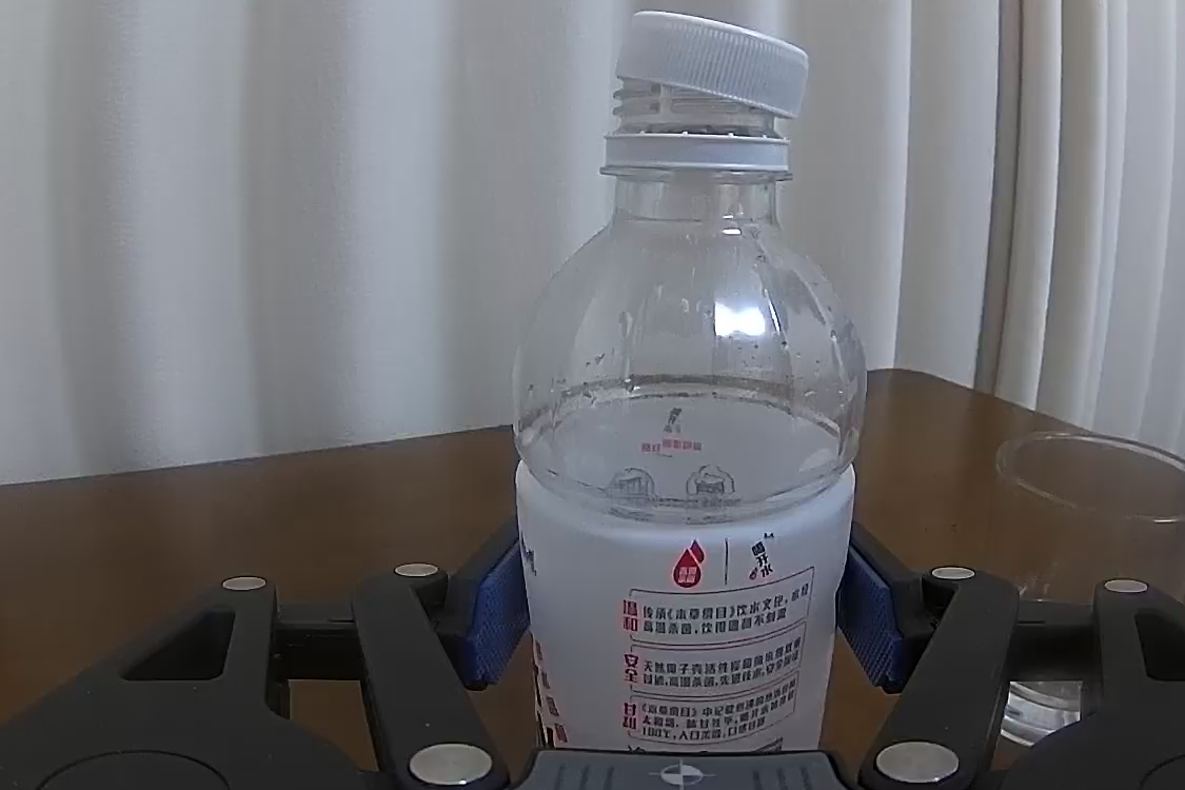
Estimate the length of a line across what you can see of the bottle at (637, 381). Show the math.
Actual size ≈ 5.3 cm
Edge pixels: (515, 376), (865, 393)
Size in pixels = sqrt((865 - 515)^2 + (393 - 376)^2) = 350 px
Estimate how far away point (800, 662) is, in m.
0.119
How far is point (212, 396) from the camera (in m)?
0.411
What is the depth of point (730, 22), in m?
0.528
